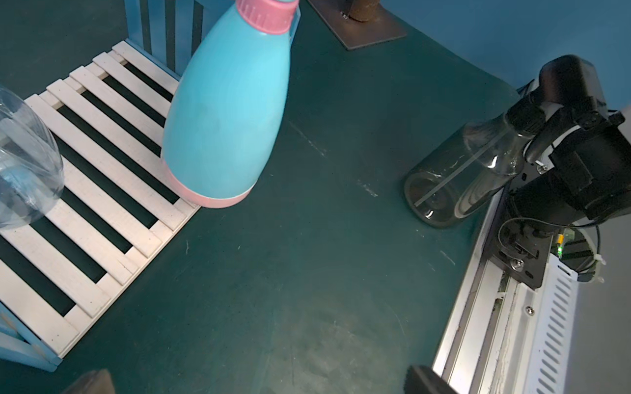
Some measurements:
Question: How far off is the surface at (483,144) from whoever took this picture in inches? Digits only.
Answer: 13.8

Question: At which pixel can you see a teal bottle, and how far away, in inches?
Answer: (222,123), 7.5 inches

